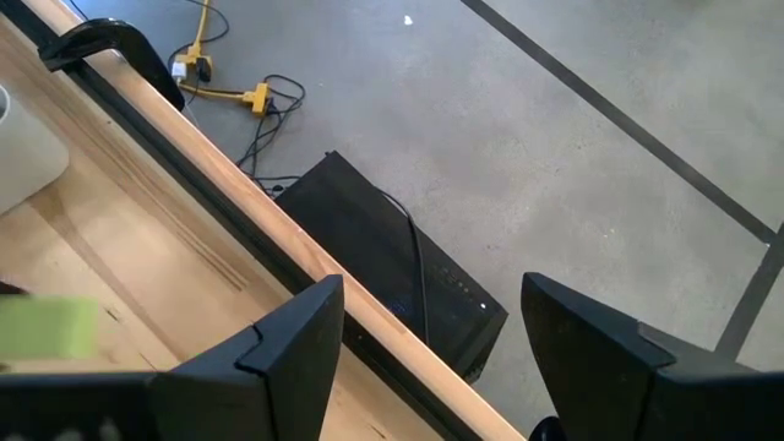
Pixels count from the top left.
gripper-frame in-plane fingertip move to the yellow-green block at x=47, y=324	187 millimeters left / 61 millimeters down
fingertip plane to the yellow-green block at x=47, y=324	70 millimeters
